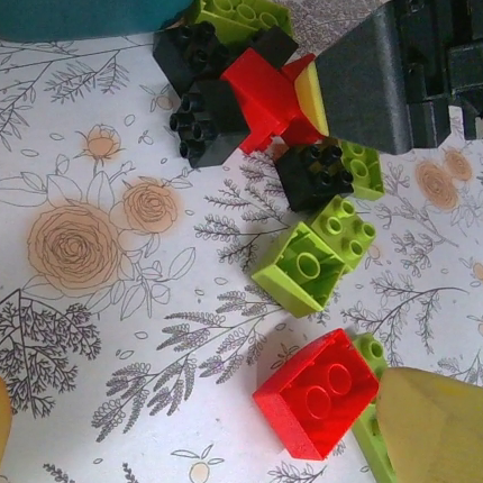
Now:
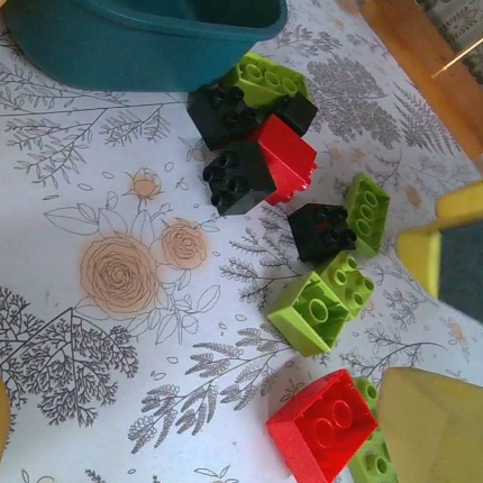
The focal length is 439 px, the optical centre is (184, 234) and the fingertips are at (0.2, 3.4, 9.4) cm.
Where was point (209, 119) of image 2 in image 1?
[175, 61]
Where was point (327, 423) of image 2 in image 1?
[321, 390]
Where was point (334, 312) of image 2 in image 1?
[327, 266]
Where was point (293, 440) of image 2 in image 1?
[282, 413]
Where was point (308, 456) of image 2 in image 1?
[299, 430]
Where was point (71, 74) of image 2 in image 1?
[4, 26]
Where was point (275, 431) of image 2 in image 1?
[263, 404]
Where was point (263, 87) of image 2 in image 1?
[236, 21]
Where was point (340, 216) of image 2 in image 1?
[334, 155]
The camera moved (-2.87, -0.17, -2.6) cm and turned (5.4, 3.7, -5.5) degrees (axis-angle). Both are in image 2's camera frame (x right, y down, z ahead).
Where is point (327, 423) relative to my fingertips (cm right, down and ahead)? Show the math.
In image 1: (321, 390)
Lens distortion: small
Without the rotation = (321, 390) rotated by (-5.4, -3.7, 5.5) degrees = (277, 447)
Shift in x = 277 - 327 = -50 px
Pixels from centre = 277 - 184 = 93 px
Depth = (focal length × move right - pixels from centre × move ahead) / shift = (439 × (-2.87) - 93 × (-2.6)) / (-50) = (-1259.93 - (-241.8)) / (-50) = -1018.13 / (-50) = 20.4 cm
Right of the camera = (x - centre x) × depth / focal length = (327 - 184) × 20.4 / 439 = 6.6 cm
Down from the camera = (y - centre y) × depth / focal length = (423 - 234) × 20.4 / 439 = 8.8 cm
Offset = (right, down, depth) - fingertips = (6.6, 8.8, 20.4) - (0.2, 3.4, 9.4) = (6.4, 5.4, 11.0) cm
If I closed now, would that point be between the fingertips? no
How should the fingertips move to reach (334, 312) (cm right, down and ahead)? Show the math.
In image 1: (327, 266)
Lens distortion: small
Without the rotation = (327, 266) rotated by (-5.4, -3.7, 5.5) degrees = (292, 319)
Shift in x = 292 - 334 = -42 px
Pixels from centre = 292 - 184 = 108 px
Depth = (focal length × move right - pixels from centre × move ahead) / shift = (439 × (-2.87) - 108 × (-2.6)) / (-42) = (-1259.93 - (-280.8)) / (-42) = -979.13 / (-42) = 23.3 cm
Right of the camera = (x - centre x) × depth / focal length = (334 - 184) × 23.3 / 439 = 8.0 cm
Down from the camera = (y - centre y) × depth / focal length = (312 - 234) × 23.3 / 439 = 4.1 cm
Offset = (right, down, depth) - fingertips = (8.0, 4.1, 23.3) - (0.2, 3.4, 9.4) = (7.8, 0.7, 13.9) cm
If I closed now, would that point be between the fingertips? no
